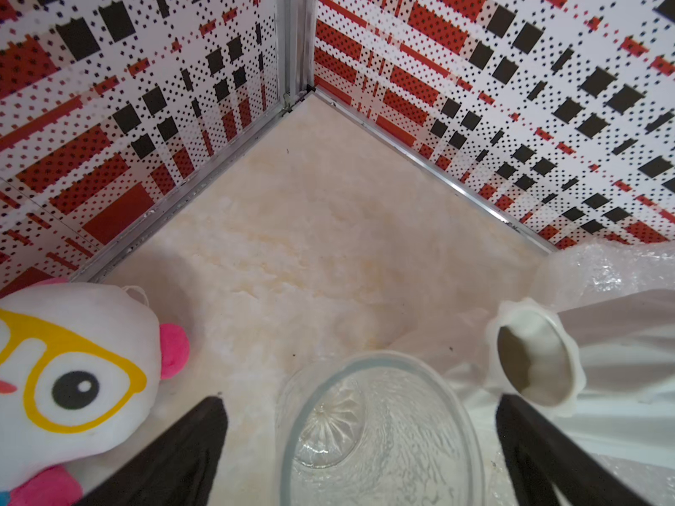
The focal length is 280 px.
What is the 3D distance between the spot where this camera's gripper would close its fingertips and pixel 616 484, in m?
0.065

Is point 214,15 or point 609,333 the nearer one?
point 609,333

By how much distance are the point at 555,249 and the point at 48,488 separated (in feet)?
1.871

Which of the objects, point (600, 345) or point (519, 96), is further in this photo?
point (519, 96)

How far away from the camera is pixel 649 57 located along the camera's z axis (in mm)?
223

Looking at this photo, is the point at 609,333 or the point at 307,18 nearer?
the point at 609,333

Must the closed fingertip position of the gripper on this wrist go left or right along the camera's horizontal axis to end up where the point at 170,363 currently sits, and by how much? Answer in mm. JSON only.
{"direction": "left", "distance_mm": 137}

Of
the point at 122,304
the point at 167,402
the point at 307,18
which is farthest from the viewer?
the point at 307,18

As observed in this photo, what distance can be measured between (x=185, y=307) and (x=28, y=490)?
0.133m

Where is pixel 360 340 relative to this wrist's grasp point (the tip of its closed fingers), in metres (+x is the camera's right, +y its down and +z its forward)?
(0.017, 0.035, 0.196)

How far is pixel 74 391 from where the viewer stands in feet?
0.597

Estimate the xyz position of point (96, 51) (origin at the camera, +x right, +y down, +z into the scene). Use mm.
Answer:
(-178, -141, 225)

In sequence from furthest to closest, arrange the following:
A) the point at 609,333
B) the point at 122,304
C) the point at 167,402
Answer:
the point at 167,402, the point at 122,304, the point at 609,333

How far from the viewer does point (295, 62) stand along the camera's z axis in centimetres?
38.7

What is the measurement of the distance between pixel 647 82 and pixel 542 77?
0.281ft

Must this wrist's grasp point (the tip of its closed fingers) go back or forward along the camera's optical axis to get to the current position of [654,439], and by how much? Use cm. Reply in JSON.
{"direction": "forward", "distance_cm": 2.2}

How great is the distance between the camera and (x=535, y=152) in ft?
1.110

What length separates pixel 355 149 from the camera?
0.387 metres

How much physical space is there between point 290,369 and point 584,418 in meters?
0.219

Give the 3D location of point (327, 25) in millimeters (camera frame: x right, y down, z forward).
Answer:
(-11, -275, 364)

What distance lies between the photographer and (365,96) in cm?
41.4

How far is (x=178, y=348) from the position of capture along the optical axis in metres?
0.240

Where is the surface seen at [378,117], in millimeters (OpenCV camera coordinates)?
(65, -195, 428)

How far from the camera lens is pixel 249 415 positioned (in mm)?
254

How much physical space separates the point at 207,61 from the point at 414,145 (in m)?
0.285

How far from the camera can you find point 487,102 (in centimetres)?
32.8

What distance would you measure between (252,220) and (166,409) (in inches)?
7.05
